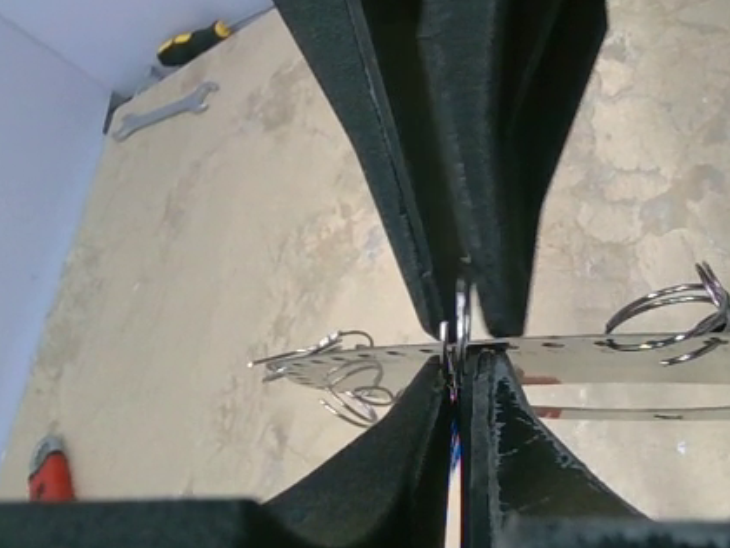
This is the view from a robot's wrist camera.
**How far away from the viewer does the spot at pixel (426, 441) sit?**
The spot at pixel (426, 441) lies at roughly 10.5 cm from the camera.

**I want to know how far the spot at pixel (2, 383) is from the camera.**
The distance between the lens and the spot at pixel (2, 383) is 78.5 cm.

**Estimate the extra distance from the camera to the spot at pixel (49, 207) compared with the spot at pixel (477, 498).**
The front-to-back separation from the spot at pixel (477, 498) back to the spot at pixel (49, 207) is 79.3 cm.

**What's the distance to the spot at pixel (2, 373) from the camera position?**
The camera depth at the spot at pixel (2, 373) is 78.8 cm.

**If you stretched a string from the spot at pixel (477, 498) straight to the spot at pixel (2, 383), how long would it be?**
In the real scene, the spot at pixel (477, 498) and the spot at pixel (2, 383) are separated by 78.4 cm, point to point.

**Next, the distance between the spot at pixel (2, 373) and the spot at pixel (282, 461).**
Going straight from the spot at pixel (2, 373) to the spot at pixel (282, 461) covers 42.3 cm.

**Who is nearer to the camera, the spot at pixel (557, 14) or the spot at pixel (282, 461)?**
Looking at the spot at pixel (557, 14) and the spot at pixel (282, 461), the camera sits closer to the spot at pixel (557, 14).

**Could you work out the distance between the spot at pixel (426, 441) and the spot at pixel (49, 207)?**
The distance from the spot at pixel (426, 441) to the spot at pixel (49, 207) is 85.1 cm.

